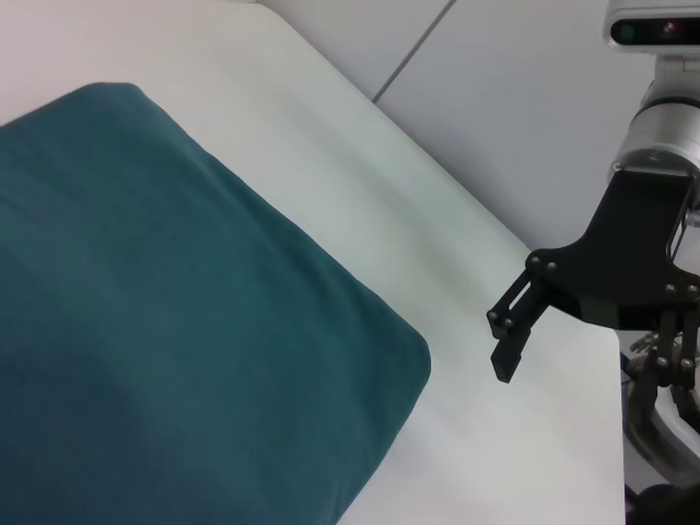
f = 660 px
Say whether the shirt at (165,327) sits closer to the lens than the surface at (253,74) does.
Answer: Yes.
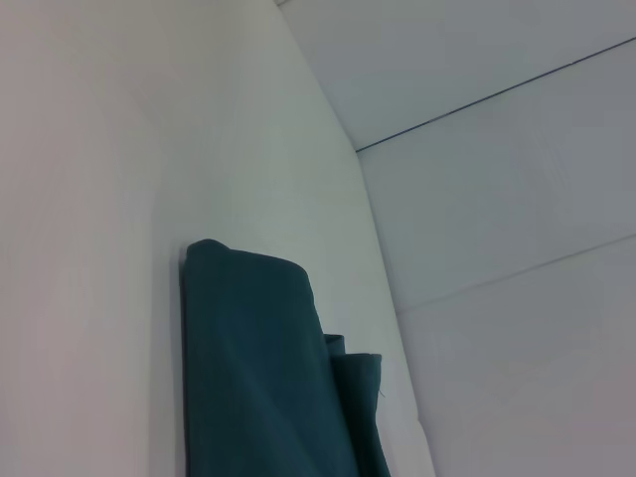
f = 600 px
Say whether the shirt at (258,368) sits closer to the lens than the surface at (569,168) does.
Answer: Yes.
